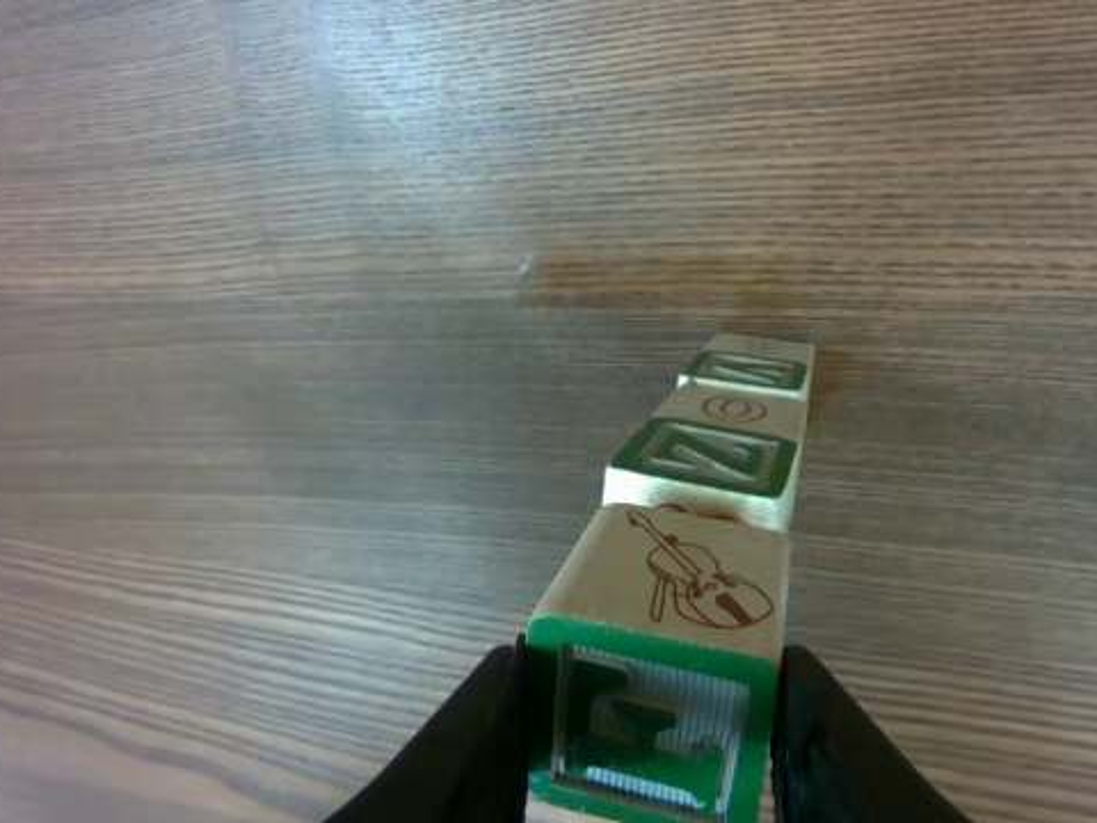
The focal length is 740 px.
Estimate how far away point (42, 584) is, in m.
0.367
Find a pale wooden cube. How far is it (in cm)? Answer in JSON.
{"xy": [709, 460], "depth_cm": 13.3}
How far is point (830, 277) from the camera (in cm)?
22.3
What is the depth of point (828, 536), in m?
0.247
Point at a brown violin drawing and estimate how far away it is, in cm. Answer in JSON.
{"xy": [718, 602], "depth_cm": 9.3}
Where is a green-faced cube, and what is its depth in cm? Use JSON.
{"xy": [663, 606], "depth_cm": 9.1}
